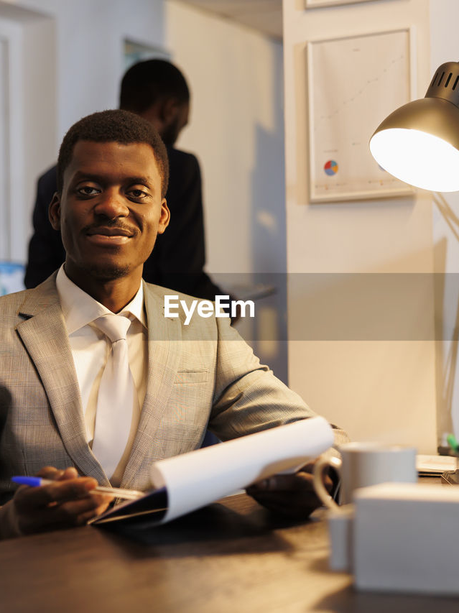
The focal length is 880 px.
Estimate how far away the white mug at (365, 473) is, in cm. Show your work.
Edge pixels: (314, 486), (416, 450)
Real size ≈ 12.7 cm
Size in the image = √((416 - 314)² + (486 - 450)²) = 108 px
Depth = focal length · real size / size in the image = 880 · 12.7 / 108 = 103.5 cm
